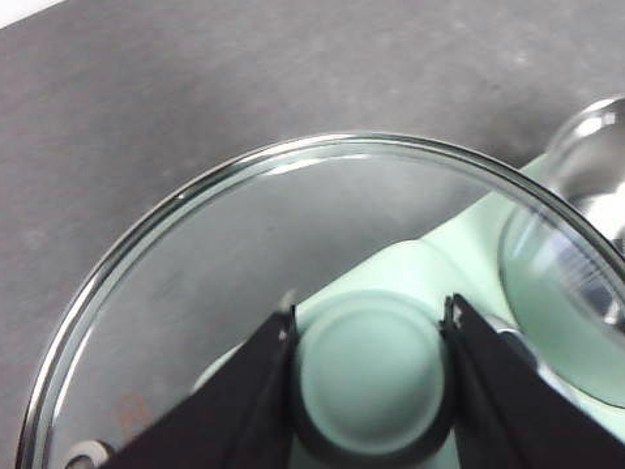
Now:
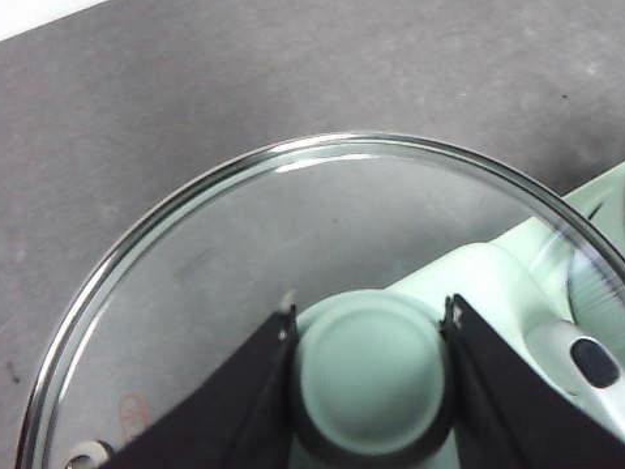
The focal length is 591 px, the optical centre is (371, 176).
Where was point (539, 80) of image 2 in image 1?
[469, 72]
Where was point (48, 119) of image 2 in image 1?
out of view
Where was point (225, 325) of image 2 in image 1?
[149, 349]
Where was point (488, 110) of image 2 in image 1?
[420, 106]
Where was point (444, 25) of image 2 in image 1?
[372, 22]
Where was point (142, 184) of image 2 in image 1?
[65, 207]
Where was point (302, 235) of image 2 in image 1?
[230, 248]
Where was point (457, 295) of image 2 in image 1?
on the gripper
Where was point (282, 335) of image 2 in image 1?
on the gripper
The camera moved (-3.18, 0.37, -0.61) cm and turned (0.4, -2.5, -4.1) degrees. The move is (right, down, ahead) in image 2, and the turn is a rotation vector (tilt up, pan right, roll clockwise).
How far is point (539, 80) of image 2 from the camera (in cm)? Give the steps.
In image 1: (469, 72)
Lens distortion: small
With the camera's turn undone = (469, 72) rotated by (-0.4, 2.5, 4.1) degrees = (503, 84)
Shift in x = 503 - 539 = -36 px
Pixels from centre = 503 - 371 = 132 px
Depth = (focal length * move right - pixels from centre * move ahead) / shift = (591 * (-3.18) - 132 * (-0.61)) / (-36) = (-1879.38 - (-80.52)) / (-36) = -1798.86 / (-36) = 50.0 cm
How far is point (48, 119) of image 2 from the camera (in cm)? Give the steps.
In image 1: out of view, so can't triangulate
Depth ≈ 47.1 cm
